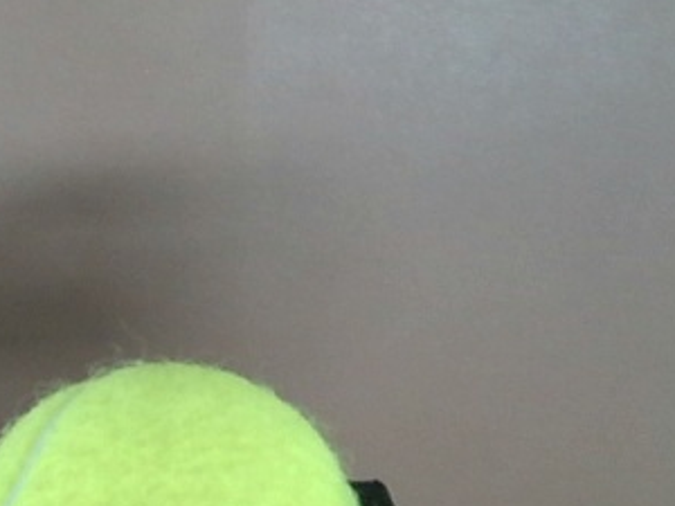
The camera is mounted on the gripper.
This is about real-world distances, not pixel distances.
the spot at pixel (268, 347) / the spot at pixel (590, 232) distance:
216 millimeters.
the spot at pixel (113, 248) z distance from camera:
550 millimeters.
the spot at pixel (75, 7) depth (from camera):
519 millimeters.
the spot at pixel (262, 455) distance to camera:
133 millimeters.
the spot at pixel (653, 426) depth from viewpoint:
600 millimeters.
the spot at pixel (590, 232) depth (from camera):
572 millimeters.
